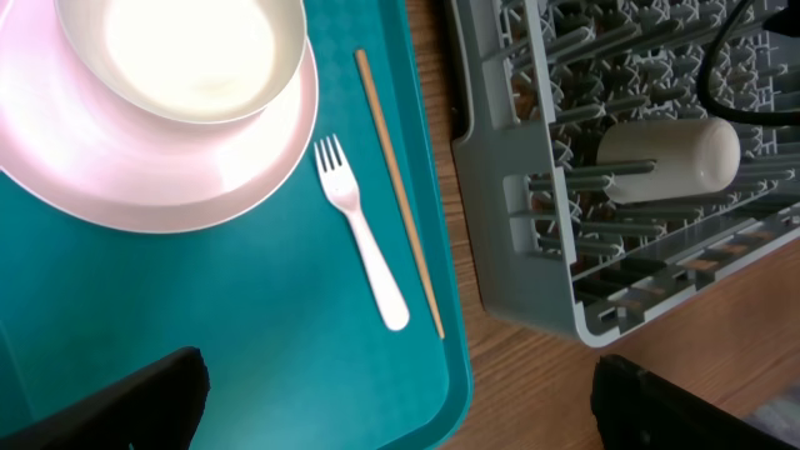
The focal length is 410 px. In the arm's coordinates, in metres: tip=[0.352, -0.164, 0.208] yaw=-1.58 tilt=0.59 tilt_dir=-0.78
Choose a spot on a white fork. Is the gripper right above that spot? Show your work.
White fork: at (340, 186)
Going straight down, the gripper lands at: (271, 261)
Offset right in the picture ≈ 0.049 m
Offset up in the picture ≈ 0.053 m
Picture right, in the arm's axes = (cos(yaw), sin(yaw)) = (cos(-1.58), sin(-1.58)) = (-0.009, -1.000)
Picture up, in the arm's axes = (-sin(yaw), cos(yaw)) = (1.000, -0.009)
Move = offset right × picture right + offset up × picture up = 0.049 × (-0.009, -1.000) + 0.053 × (1.000, -0.009) = (0.053, -0.049) m
Goal = tip + move = (0.352, -0.164) + (0.053, -0.049) = (0.405, -0.213) m
Length of the move = √(0.053² + (-0.049)²) = 0.072 m
Lined up (within 0.02 m)? 0.072 ≥ 0.02, so no
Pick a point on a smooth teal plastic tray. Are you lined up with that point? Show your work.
Smooth teal plastic tray: at (245, 289)
Going straight down, the gripper lands at: (271, 261)
Offset right in the picture ≈ -0.017 m
Offset up in the picture ≈ -0.019 m
Picture right, in the arm's axes = (cos(yaw), sin(yaw)) = (cos(-1.58), sin(-1.58)) = (-0.009, -1.000)
Picture up, in the arm's axes = (-sin(yaw), cos(yaw)) = (1.000, -0.009)
Move = offset right × picture right + offset up × picture up = -0.017 × (-0.009, -1.000) + (-0.019) × (1.000, -0.009) = (-0.019, 0.017) m
Goal = tip + move = (0.352, -0.164) + (-0.019, 0.017) = (0.333, -0.147) m
Length of the move = √((-0.019)² + 0.017²) = 0.025 m
Lined up (within 0.02 m)? 0.025 ≥ 0.02, so no
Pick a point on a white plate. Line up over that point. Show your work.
White plate: at (145, 174)
Going straight down, the gripper lands at: (271, 261)
Offset right in the picture ≈ -0.076 m
Offset up in the picture ≈ 0.058 m
Picture right, in the arm's axes = (cos(yaw), sin(yaw)) = (cos(-1.58), sin(-1.58)) = (-0.009, -1.000)
Picture up, in the arm's axes = (-sin(yaw), cos(yaw)) = (1.000, -0.009)
Move = offset right × picture right + offset up × picture up = -0.076 × (-0.009, -1.000) + 0.058 × (1.000, -0.009) = (0.059, 0.075) m
Goal = tip + move = (0.352, -0.164) + (0.059, 0.075) = (0.411, -0.089) m
Length of the move = √(0.059² + 0.075²) = 0.095 m
Already lined up (within 0.02 m)? 0.095 ≥ 0.02, so no
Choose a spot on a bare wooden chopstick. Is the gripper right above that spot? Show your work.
Bare wooden chopstick: at (365, 69)
Going straight down, the gripper lands at: (271, 261)
Offset right in the picture ≈ 0.067 m
Offset up in the picture ≈ 0.142 m
Picture right, in the arm's axes = (cos(yaw), sin(yaw)) = (cos(-1.58), sin(-1.58)) = (-0.009, -1.000)
Picture up, in the arm's axes = (-sin(yaw), cos(yaw)) = (1.000, -0.009)
Move = offset right × picture right + offset up × picture up = 0.067 × (-0.009, -1.000) + 0.142 × (1.000, -0.009) = (0.141, -0.068) m
Goal = tip + move = (0.352, -0.164) + (0.141, -0.068) = (0.493, -0.232) m
Length of the move = √(0.141² + (-0.068)²) = 0.157 m
Lined up (within 0.02 m)? 0.157 ≥ 0.02, so no
